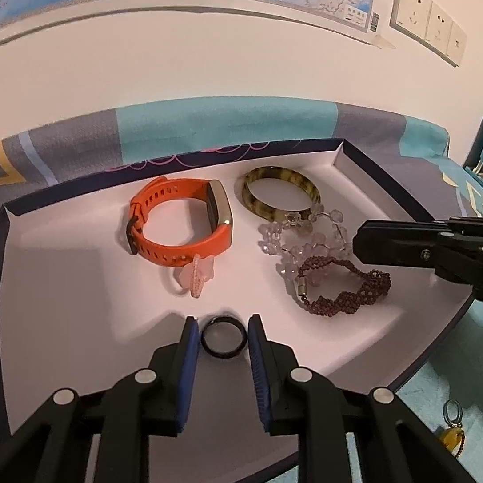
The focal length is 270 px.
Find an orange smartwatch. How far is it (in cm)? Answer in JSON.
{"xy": [161, 189], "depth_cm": 17.9}
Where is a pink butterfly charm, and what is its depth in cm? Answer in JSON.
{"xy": [196, 273], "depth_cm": 14.3}
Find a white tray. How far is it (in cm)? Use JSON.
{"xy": [87, 311], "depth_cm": 13.1}
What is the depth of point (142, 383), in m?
0.073
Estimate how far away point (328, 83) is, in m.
0.267
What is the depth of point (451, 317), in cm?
14.5
